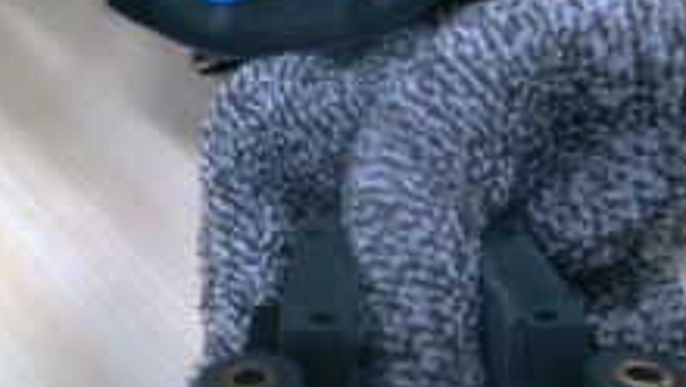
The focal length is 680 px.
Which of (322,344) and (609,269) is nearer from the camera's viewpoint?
(322,344)

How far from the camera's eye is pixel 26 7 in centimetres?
16.9

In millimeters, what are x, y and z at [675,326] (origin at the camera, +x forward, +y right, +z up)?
(89, 44, -18)

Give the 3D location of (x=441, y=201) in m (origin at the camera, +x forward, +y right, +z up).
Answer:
(0.085, 0.012, -0.001)

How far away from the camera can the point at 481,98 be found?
87 mm

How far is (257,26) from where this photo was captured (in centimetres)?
10.8

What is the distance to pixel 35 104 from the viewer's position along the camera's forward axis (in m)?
0.156

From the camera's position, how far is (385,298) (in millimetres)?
79

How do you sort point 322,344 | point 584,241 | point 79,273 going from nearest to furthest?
point 322,344
point 584,241
point 79,273

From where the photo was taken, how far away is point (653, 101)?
0.084m

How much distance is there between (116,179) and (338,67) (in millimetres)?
68

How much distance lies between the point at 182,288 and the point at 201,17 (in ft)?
0.169

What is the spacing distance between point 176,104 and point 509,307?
0.323 ft

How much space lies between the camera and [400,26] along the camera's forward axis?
0.327ft

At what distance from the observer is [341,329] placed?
0.222 ft

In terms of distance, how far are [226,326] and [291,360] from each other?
0.102ft

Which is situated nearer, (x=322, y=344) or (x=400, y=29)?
(x=322, y=344)

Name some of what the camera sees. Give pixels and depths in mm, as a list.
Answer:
- grey cloth [556, 123]: 88 mm
